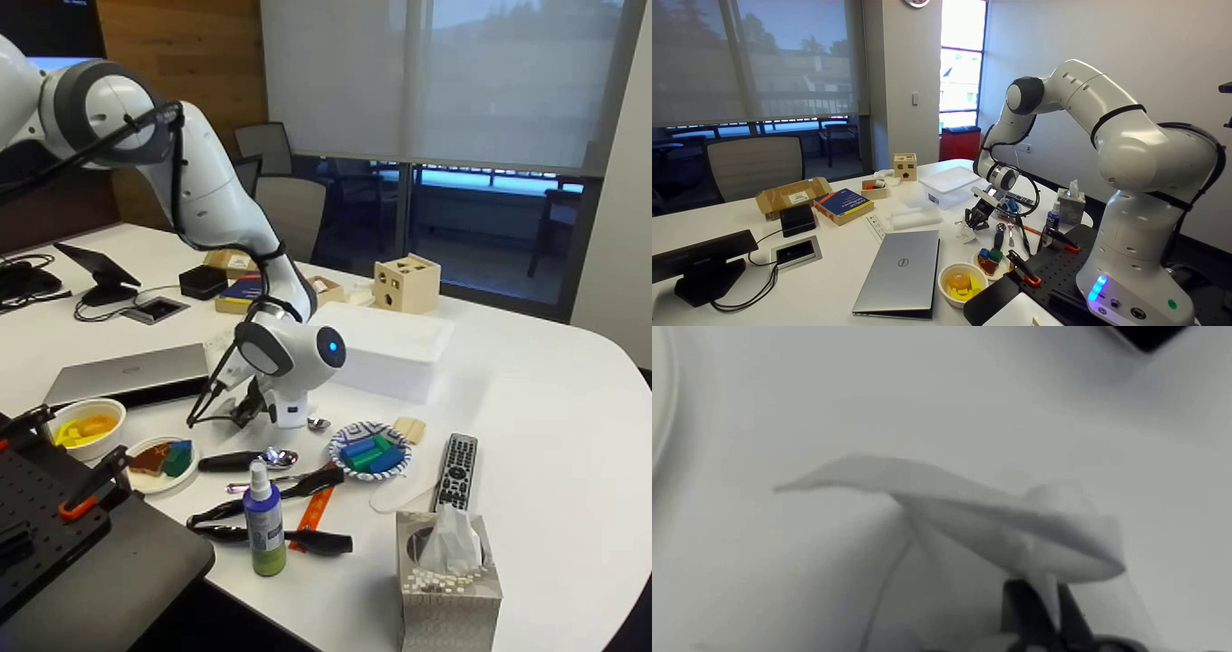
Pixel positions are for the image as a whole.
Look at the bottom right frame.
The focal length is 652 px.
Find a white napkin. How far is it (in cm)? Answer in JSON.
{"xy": [964, 505], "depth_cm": 16.9}
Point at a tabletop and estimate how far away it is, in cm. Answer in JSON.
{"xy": [803, 372], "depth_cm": 21.2}
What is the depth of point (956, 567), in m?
0.188
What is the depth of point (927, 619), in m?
0.184
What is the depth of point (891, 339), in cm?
22.4
